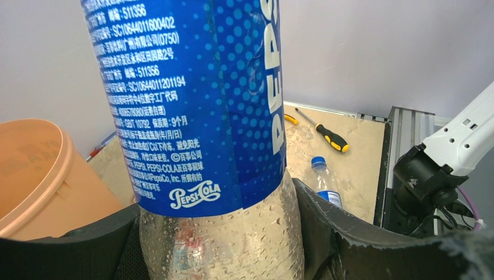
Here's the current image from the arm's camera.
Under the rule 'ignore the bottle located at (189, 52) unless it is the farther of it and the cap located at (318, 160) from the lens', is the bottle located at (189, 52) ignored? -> Yes
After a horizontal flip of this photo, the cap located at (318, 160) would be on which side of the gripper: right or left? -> Left
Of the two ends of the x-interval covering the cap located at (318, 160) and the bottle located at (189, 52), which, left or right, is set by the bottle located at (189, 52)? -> Left
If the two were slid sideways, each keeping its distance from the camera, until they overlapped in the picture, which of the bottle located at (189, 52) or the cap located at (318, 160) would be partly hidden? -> The cap
